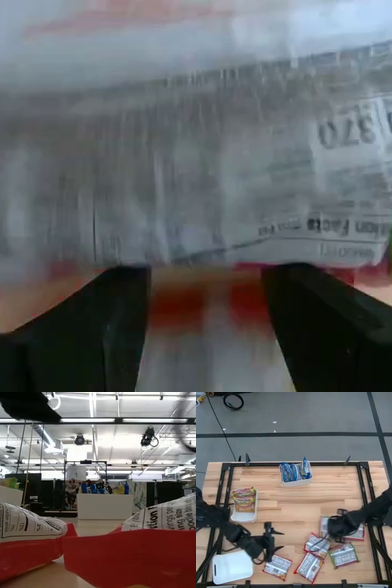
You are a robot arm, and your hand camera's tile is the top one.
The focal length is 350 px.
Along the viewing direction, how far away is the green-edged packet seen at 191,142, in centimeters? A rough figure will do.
~8 centimeters
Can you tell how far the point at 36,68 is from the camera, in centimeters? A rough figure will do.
~8 centimeters
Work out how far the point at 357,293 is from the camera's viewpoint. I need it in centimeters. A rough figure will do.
~8 centimeters
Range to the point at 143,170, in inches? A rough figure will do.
~3 inches
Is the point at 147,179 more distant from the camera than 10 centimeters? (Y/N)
N
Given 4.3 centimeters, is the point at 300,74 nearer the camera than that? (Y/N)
N
